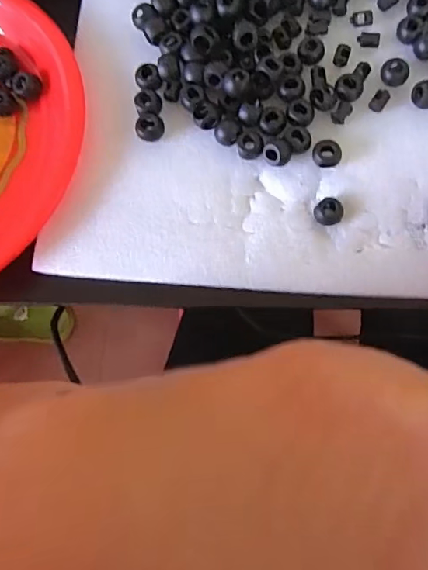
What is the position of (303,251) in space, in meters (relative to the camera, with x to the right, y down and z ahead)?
(0.057, -0.023, 0.283)

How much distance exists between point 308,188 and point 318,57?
87mm

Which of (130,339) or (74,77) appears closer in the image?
(74,77)

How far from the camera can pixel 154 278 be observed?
0.294m

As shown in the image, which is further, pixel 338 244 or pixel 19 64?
pixel 19 64

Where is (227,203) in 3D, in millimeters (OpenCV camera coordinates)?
(11, -54, 294)

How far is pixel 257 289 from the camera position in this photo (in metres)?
0.287

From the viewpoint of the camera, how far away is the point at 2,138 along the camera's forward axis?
1.068ft

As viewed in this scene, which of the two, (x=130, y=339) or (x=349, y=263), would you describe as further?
(x=130, y=339)

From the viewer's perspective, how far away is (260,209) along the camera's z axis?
29.2 centimetres

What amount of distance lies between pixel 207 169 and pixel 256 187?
3.4 cm

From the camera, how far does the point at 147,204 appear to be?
29.7 centimetres

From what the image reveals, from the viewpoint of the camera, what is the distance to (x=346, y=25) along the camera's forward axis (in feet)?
0.950

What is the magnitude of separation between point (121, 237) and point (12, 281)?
0.069 meters

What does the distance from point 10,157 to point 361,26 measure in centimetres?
24.8

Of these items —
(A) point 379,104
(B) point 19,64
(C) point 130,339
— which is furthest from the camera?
(C) point 130,339

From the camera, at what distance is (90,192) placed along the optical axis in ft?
0.989

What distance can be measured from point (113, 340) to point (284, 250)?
2.778 feet

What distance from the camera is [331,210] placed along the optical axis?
10.94 inches

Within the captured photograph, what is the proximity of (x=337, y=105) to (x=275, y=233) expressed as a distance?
0.296 ft

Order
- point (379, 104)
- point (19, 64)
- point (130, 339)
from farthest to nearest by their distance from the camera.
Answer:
point (130, 339), point (19, 64), point (379, 104)

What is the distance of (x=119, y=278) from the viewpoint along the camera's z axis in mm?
297

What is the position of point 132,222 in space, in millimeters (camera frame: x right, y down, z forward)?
(-47, -42, 297)
